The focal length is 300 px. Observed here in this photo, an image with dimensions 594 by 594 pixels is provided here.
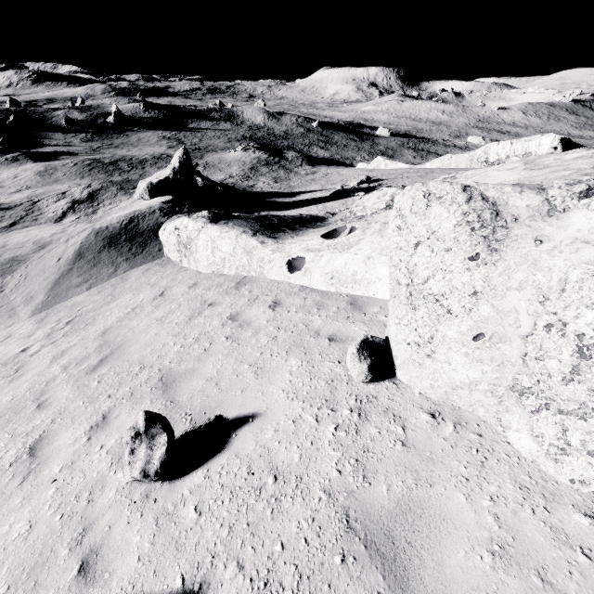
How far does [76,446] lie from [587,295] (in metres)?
6.62

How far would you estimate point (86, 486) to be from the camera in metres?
3.89

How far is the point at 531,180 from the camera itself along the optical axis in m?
6.46

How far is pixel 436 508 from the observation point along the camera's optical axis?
8.46 ft

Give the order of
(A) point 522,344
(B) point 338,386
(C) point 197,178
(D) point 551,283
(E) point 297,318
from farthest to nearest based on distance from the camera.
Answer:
(C) point 197,178 > (E) point 297,318 > (B) point 338,386 > (A) point 522,344 > (D) point 551,283

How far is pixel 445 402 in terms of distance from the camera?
3.52 metres

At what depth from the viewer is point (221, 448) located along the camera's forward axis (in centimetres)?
382

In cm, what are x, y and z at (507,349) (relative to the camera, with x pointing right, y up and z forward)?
(203, -51, 287)

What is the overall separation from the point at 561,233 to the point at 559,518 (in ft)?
7.73

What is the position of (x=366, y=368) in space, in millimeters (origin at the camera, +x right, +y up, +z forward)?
(932, -970, 4004)

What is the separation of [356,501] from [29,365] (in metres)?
9.26

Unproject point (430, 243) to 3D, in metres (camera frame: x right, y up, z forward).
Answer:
(1.48, 0.59, 3.31)

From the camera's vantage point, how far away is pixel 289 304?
7.20 meters

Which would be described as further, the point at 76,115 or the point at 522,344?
the point at 76,115

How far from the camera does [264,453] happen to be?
11.7ft

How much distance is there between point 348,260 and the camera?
7191 mm

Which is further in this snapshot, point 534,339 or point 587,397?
point 534,339

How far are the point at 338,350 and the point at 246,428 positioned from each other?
1912 mm

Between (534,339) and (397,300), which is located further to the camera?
(397,300)

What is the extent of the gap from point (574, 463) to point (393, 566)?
5.53ft

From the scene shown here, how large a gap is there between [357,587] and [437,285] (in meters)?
2.76

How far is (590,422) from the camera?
2311mm

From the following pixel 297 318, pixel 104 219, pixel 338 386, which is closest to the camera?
pixel 338 386
